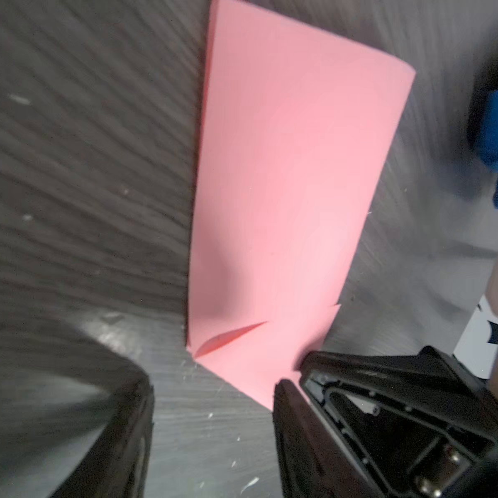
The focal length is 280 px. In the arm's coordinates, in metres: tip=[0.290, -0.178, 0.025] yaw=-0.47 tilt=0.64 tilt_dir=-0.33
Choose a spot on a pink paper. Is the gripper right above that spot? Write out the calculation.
Pink paper: pixel (285, 194)
Going straight down, the gripper lands at: (183, 370)
Offset right in the picture ≈ 0.041 m
Offset up in the picture ≈ 0.059 m
Picture right, in the arm's axes = (cos(yaw), sin(yaw)) = (cos(-0.47), sin(-0.47)) = (0.892, -0.453)
Picture up, in the arm's axes = (-sin(yaw), cos(yaw)) = (0.453, 0.892)
Move = offset right × picture right + offset up × picture up = 0.041 × (0.892, -0.453) + 0.059 × (0.453, 0.892) = (0.063, 0.034) m
Goal = tip + move = (0.290, -0.178) + (0.063, 0.034) = (0.353, -0.144) m
Distance to move = √(0.063² + 0.034²) = 0.072 m
Lined up (within 0.02 m)? 0.072 ≥ 0.02, so no
